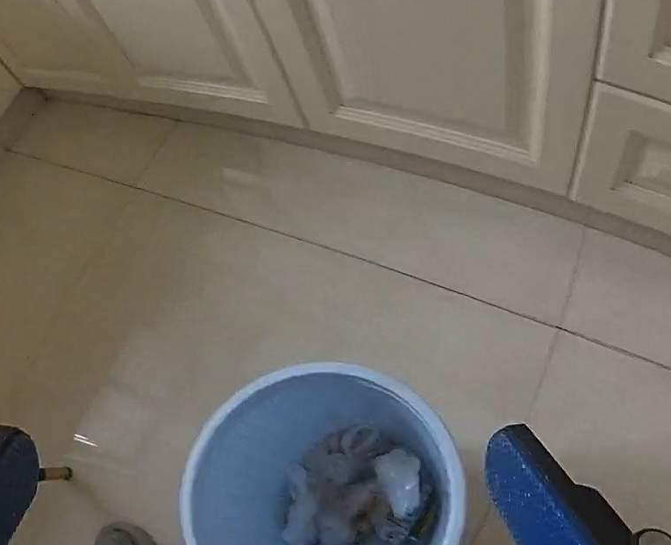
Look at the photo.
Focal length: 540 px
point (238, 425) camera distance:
48.1 cm
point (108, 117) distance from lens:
100.2 cm
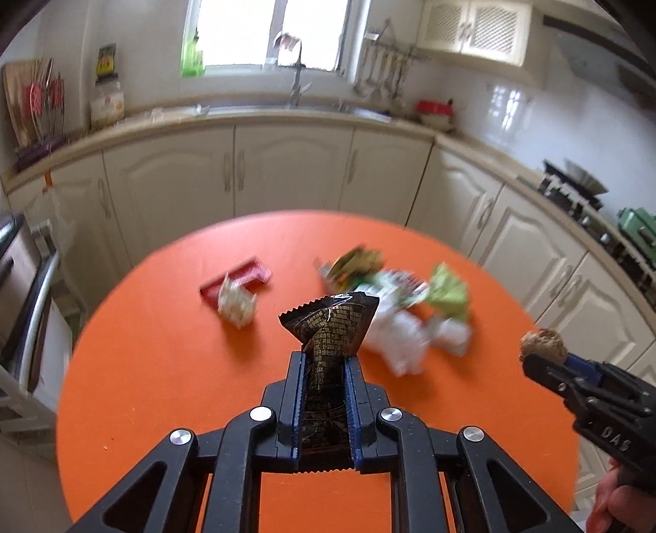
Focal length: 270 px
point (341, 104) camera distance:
118.7 cm
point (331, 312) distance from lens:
12.0 cm
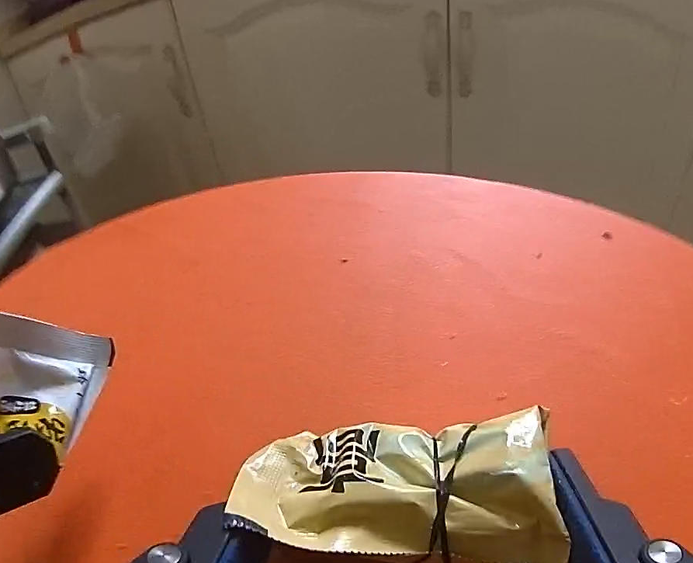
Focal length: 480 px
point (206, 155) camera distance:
78.3 cm
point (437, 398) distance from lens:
12.5 cm
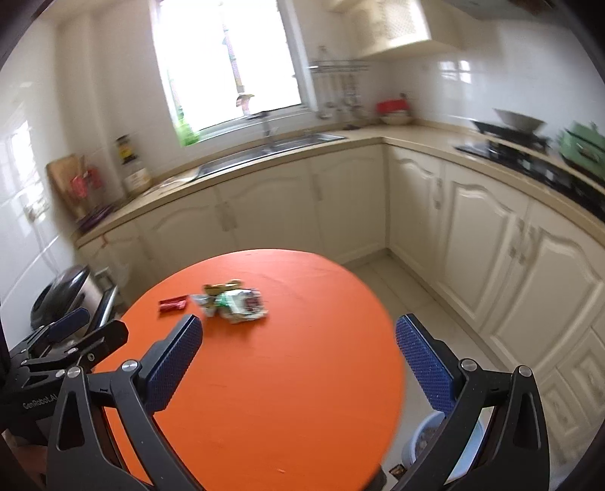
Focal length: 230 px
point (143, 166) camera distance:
113.0 cm
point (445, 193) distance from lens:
72.4 cm
